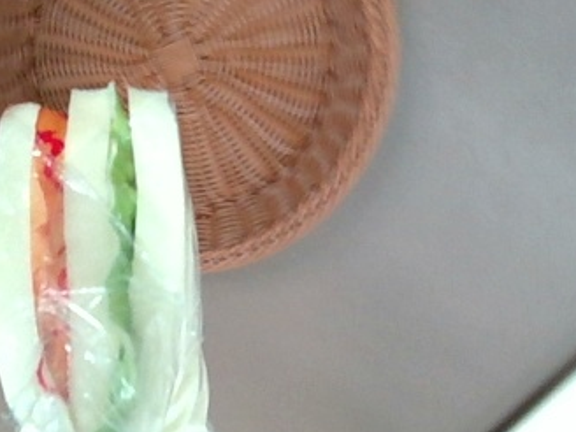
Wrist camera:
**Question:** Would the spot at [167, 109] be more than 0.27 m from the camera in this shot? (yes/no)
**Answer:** No

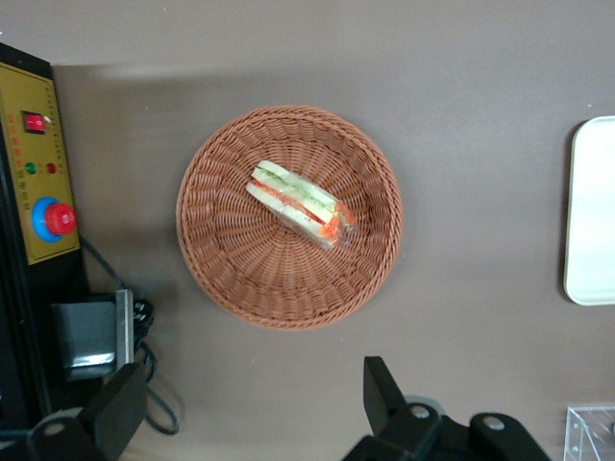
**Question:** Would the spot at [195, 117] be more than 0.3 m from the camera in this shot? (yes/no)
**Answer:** Yes

